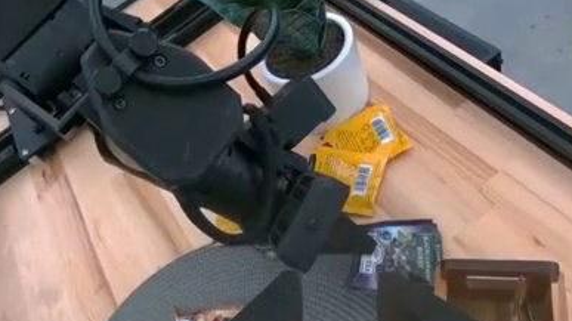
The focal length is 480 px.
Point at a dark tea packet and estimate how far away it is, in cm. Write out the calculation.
Position in the image: (408, 252)
Edges: (365, 255), (441, 255)
Span in pixels = 441 - 365 = 76 px
Actual span ≈ 5.9 cm
Distance = focal length * actual span / span in pixels = 480 * 5.9 / 76 = 37.3 cm
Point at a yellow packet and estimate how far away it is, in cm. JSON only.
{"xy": [368, 132], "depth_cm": 45.8}
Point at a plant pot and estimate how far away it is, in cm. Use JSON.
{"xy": [339, 79], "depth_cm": 43.8}
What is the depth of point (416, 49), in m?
0.49
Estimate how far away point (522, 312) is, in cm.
32.2
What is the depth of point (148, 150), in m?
0.22
